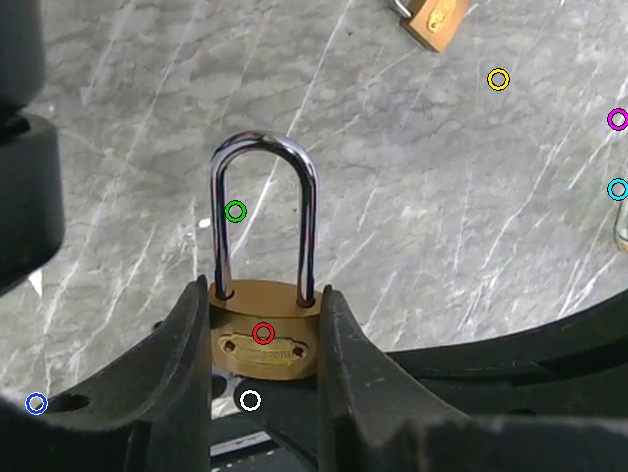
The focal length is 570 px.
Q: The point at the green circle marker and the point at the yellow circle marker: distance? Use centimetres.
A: 20.6 centimeters
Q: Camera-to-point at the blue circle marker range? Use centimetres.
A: 29.1 centimeters
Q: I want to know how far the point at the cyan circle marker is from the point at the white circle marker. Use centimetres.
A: 47.2 centimeters
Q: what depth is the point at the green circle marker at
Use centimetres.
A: 31.4 centimeters
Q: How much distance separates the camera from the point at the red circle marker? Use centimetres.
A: 14.5 centimeters
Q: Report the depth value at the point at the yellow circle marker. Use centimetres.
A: 38.7 centimeters
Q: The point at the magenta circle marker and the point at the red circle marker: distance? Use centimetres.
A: 44.8 centimeters
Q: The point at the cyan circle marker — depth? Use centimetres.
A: 52.1 centimeters
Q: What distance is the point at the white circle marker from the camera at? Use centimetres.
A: 16.4 centimeters
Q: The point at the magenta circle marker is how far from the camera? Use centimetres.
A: 48.1 centimeters
